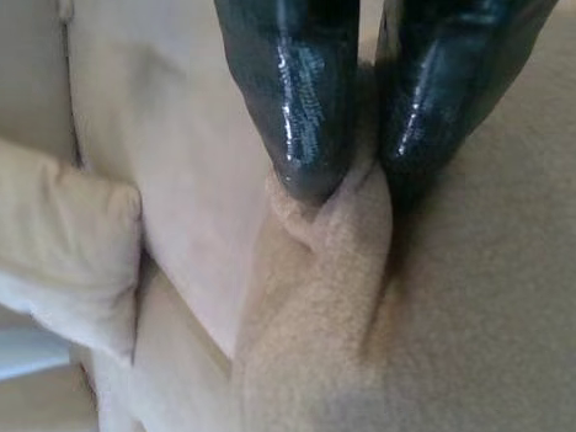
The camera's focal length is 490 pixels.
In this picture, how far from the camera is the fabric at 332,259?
Maybe 8.2 centimeters.

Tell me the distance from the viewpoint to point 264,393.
Close to 9.1 centimeters.

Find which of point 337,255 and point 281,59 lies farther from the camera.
I'd go with point 337,255.

